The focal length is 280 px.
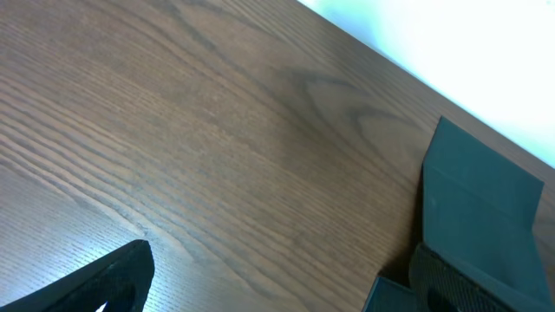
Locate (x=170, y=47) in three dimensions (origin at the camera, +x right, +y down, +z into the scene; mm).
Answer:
(-131, -131, 336)

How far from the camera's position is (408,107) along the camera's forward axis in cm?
39.6

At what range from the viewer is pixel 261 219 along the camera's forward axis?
331mm

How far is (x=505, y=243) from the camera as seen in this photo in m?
0.366

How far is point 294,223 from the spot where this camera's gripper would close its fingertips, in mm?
249

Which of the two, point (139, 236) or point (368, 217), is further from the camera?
point (368, 217)

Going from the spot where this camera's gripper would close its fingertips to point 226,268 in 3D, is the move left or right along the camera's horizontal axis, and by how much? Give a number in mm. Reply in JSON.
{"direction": "left", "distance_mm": 58}

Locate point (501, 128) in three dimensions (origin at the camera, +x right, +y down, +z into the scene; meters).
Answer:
(0.346, -0.043, 0.434)

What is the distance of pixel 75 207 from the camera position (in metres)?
0.292

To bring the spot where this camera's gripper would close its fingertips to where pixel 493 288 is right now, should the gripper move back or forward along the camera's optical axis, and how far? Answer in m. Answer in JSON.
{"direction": "back", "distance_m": 0.032}

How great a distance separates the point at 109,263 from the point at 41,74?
0.333 m

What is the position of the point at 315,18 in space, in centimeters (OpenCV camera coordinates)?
(4.9, -18.9, 38.3)

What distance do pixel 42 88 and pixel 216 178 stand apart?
209 mm

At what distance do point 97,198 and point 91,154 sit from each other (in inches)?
1.86

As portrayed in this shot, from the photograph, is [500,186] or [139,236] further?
[500,186]

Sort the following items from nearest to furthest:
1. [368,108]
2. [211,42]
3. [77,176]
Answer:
[77,176]
[211,42]
[368,108]

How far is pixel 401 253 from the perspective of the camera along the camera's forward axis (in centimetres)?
36.3

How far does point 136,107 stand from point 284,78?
180 mm

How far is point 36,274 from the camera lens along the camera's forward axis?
27.7cm

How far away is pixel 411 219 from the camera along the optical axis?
0.373 m

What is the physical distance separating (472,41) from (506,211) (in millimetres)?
250

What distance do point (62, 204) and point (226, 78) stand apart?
0.224m

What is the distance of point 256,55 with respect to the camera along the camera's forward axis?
0.358 m

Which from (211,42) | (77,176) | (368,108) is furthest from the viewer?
(368,108)

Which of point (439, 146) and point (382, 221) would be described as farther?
point (439, 146)

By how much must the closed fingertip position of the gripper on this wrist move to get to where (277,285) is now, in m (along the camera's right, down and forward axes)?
(-0.001, 0.116, 0.230)

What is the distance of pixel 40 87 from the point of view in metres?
0.300
